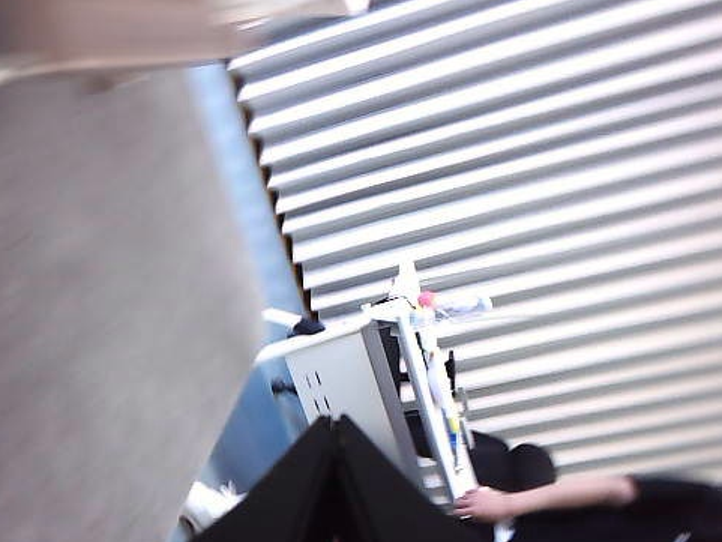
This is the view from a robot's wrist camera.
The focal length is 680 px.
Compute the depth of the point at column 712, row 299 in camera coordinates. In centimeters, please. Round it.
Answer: 254 centimeters.
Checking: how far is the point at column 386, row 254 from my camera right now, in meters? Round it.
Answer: 2.66 meters.
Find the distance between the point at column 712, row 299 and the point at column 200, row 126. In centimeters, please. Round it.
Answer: 232 centimeters.
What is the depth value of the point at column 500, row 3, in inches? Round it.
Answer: 92 inches.
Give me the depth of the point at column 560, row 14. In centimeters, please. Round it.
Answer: 232 centimeters.
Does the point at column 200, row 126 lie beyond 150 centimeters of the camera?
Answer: No.
